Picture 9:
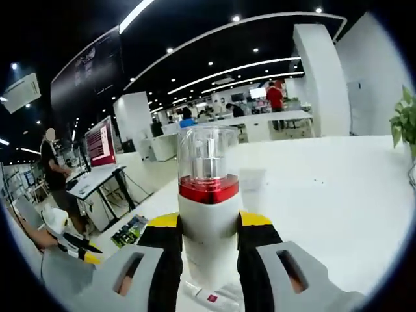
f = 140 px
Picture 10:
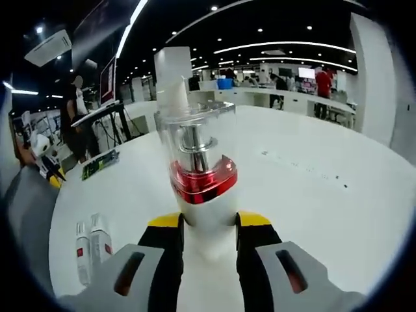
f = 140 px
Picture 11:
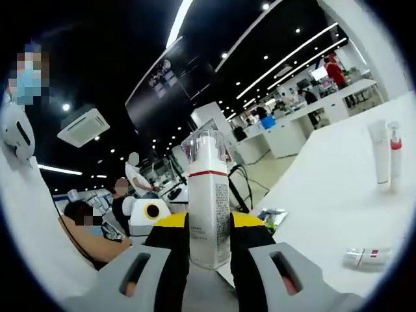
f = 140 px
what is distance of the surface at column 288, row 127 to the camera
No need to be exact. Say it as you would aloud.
two hundred thirty-eight centimetres

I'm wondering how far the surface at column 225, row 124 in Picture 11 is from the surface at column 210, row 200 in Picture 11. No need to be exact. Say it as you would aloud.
four hundred ninety-three centimetres

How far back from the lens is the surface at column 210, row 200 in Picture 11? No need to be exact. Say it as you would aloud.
ten centimetres

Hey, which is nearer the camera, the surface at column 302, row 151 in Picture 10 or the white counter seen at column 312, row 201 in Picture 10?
the white counter seen at column 312, row 201 in Picture 10

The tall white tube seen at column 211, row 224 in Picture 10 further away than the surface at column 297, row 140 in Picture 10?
no

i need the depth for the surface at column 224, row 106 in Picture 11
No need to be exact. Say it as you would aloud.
five hundred seventeen centimetres

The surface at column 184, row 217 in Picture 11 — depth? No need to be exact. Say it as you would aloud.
ten centimetres

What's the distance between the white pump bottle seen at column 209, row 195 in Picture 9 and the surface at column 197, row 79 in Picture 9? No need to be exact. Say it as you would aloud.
five hundred seventy centimetres

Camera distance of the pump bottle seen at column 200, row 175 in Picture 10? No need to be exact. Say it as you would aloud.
eight centimetres

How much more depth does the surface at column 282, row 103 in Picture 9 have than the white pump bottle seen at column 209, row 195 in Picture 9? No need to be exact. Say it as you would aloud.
three hundred fifty-eight centimetres

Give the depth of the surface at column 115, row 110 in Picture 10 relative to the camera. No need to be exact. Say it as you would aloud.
fifty-seven centimetres

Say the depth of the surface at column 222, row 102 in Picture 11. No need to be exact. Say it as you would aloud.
five hundred fifteen centimetres

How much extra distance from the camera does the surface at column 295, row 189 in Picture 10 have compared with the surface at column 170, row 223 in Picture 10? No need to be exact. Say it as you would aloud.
thirteen centimetres

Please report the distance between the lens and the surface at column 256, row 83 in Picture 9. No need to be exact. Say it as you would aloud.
four hundred seventy-seven centimetres

